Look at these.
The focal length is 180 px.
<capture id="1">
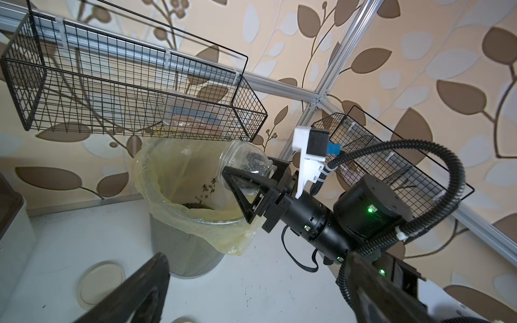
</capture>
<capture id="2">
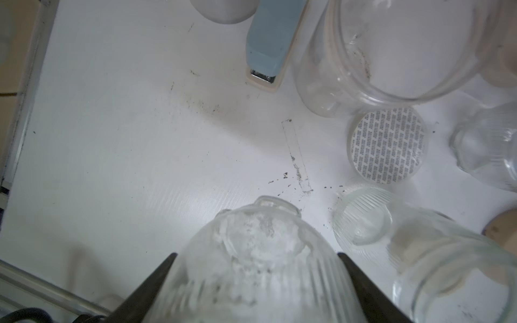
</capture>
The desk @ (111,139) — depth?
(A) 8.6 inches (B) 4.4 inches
A
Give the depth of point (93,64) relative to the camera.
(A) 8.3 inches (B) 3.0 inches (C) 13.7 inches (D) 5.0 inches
A
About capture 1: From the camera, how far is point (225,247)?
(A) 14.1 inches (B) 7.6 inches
A
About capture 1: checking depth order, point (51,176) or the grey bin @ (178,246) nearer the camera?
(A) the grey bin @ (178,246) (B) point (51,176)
A
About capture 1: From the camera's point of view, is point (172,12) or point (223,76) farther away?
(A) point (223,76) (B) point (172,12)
A
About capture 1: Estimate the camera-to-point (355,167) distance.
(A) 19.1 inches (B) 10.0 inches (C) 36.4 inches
A
